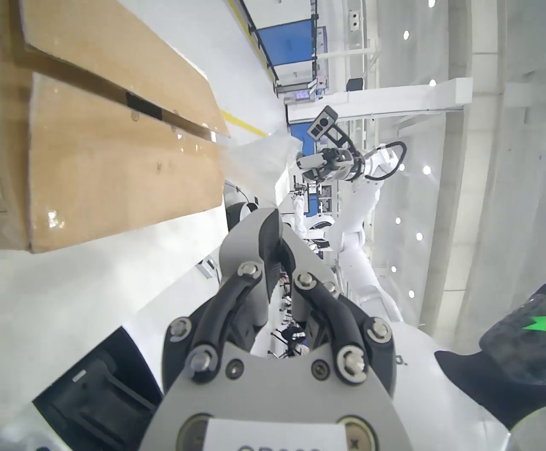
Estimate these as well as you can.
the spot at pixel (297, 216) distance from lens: 203 centimeters
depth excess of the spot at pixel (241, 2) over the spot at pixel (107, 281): 216 centimeters
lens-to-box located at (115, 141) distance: 17 centimeters
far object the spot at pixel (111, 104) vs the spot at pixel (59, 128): the spot at pixel (111, 104)
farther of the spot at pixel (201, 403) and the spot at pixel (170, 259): the spot at pixel (170, 259)
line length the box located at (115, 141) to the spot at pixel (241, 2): 373 centimeters
